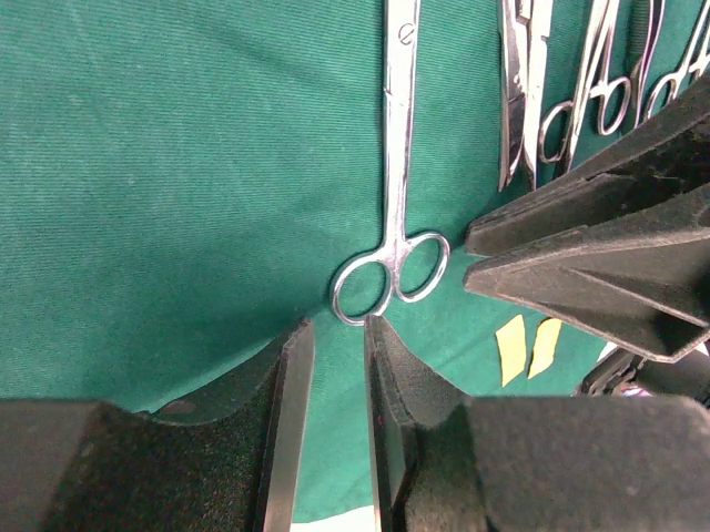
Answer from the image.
Prompt: Suppose someone mistakenly exchanged the positions of the scissors at <395, 248> and the scissors-like instrument at <600, 55>. Would the scissors at <395, 248> end up on the right or left of the scissors-like instrument at <600, 55> from this camera's view?
Response: right

Prompt: Measuring x from the photo's centre, increasing to the right, is the scissors-like instrument at <600, 55>'s horizontal error negative or positive?
Response: positive

